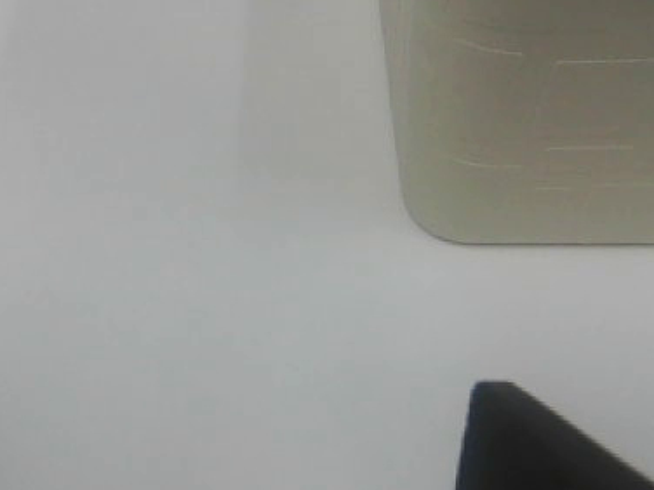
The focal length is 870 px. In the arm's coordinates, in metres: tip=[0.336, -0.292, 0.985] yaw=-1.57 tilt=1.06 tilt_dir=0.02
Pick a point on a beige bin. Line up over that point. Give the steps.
Beige bin: at (581, 59)
Spot straight below the gripper: below the picture
Offset right in the picture ≈ 0.141 m
Offset up in the picture ≈ 0.210 m
Picture right, in the arm's axes = (cos(yaw), sin(yaw)) = (cos(-1.57), sin(-1.57)) = (0.001, -1.000)
Picture up, in the arm's axes = (-sin(yaw), cos(yaw)) = (1.000, 0.001)
Move = offset right × picture right + offset up × picture up = 0.141 × (0.001, -1.000) + 0.210 × (1.000, 0.001) = (0.210, -0.141) m
Goal = tip + move = (0.336, -0.292) + (0.210, -0.141) = (0.546, -0.433) m
Length of the move = √(0.210² + (-0.141)²) = 0.253 m
Lined up before the move (within 0.02 m)? 0.253 ≥ 0.02, so no
